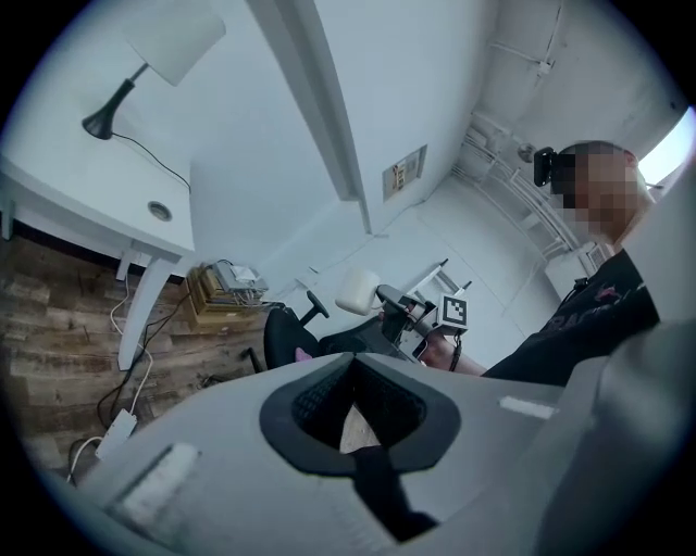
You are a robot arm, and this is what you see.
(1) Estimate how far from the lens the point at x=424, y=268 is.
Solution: 70.4 inches
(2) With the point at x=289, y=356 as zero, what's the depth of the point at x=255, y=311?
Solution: 22.0 inches
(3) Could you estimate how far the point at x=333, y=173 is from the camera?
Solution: 41.4 inches
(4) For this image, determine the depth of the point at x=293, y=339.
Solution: 30.7 inches
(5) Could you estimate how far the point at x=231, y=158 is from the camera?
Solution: 22.6 inches
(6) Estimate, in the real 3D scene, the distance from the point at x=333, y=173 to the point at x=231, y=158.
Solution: 26.4 inches
